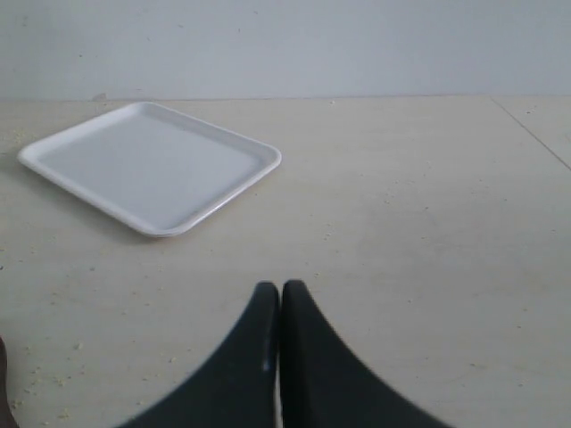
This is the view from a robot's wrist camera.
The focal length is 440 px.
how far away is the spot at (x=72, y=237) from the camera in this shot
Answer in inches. Around 15.8 inches
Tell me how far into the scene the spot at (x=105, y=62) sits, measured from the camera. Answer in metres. Around 0.630 metres
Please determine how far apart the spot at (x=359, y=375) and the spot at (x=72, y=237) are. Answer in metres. Around 0.386 metres
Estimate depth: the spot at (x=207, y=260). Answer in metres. Around 0.382 metres
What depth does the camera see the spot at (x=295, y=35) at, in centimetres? Around 62.1 centimetres
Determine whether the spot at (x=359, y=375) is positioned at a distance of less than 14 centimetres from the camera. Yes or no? Yes
